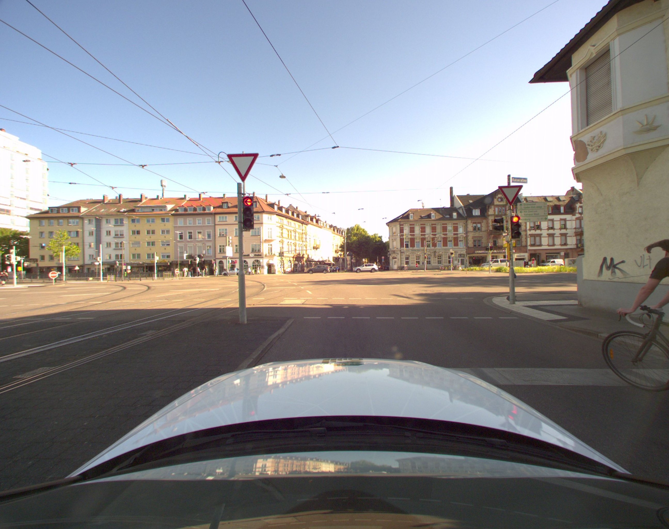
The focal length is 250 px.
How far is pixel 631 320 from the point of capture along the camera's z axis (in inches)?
116

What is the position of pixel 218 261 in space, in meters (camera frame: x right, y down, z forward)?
(-28.02, -0.49, 58.36)

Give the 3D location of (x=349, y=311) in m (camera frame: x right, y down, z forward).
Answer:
(0.31, 1.50, 7.88)

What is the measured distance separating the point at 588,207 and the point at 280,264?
58.2m

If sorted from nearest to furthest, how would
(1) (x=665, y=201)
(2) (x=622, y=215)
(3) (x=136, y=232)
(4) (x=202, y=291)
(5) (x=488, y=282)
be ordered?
(1) (x=665, y=201), (2) (x=622, y=215), (4) (x=202, y=291), (5) (x=488, y=282), (3) (x=136, y=232)

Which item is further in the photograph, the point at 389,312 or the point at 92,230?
the point at 92,230

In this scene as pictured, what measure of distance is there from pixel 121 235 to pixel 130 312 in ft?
232

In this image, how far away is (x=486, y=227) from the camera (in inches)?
2249

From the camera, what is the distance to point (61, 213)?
195 feet

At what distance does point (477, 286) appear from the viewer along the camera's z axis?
49.5ft

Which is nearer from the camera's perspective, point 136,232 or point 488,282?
point 488,282

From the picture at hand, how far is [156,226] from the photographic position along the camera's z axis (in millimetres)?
58487

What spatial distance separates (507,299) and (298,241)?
2538 inches

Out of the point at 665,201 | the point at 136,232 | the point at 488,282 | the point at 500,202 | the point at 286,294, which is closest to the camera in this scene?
the point at 665,201

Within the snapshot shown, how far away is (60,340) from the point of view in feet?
16.6

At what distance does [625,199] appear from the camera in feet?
21.0

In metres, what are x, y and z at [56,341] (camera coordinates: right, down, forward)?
(-5.69, 1.56, 5.05)

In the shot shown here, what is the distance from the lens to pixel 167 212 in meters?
58.2

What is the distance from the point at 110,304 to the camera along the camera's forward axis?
10015 mm

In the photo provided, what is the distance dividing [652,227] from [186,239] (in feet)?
223

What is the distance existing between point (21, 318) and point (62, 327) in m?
2.88

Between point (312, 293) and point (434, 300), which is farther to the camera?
point (312, 293)

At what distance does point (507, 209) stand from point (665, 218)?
60.5 m
